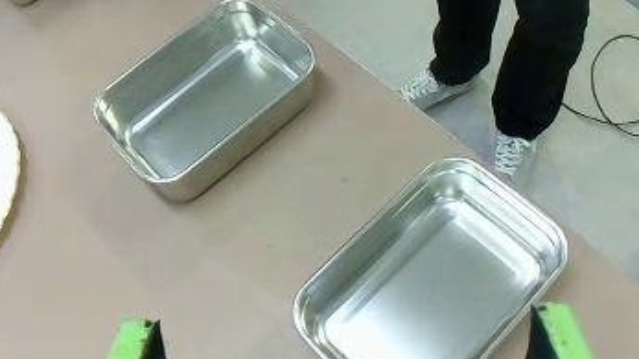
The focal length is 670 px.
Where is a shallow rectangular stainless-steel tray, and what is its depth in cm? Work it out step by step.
Pixel: (415, 302)
Edge pixels: (370, 223), (494, 346)
Size in the image = sqrt((494 - 370)^2 + (346 - 223)^2) = 175 px
Actual size: about 13.1 cm
Distance = focal length * actual size / size in the image = 670 * 13.1 / 175 = 50.2 cm
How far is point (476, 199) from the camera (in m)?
0.514
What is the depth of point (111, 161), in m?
0.609
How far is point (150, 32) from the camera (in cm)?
68.9
